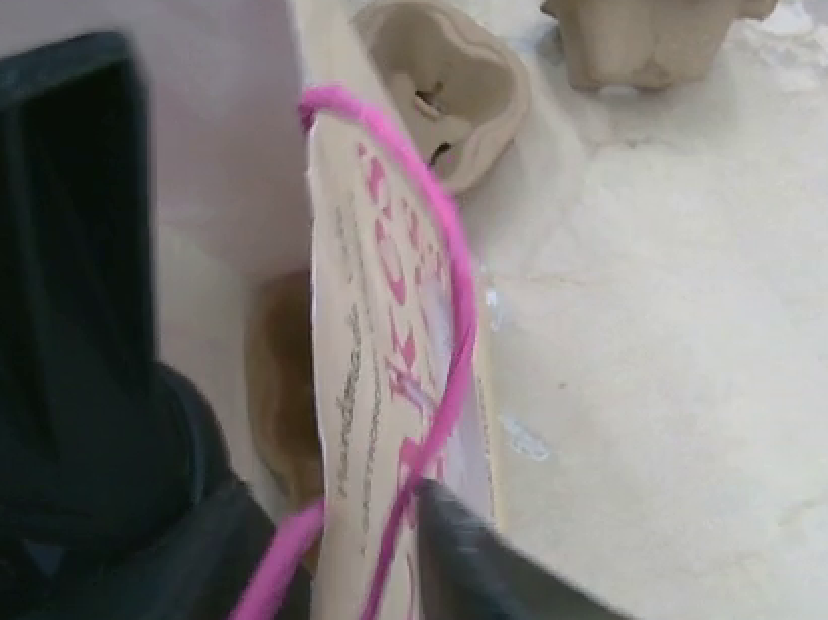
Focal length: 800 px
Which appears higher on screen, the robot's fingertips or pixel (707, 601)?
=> the robot's fingertips
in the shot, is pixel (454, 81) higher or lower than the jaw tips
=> higher
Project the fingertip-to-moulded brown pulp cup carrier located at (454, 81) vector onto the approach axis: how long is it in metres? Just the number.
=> 0.330
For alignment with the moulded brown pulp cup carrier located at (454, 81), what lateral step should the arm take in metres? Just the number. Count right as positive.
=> 0.067
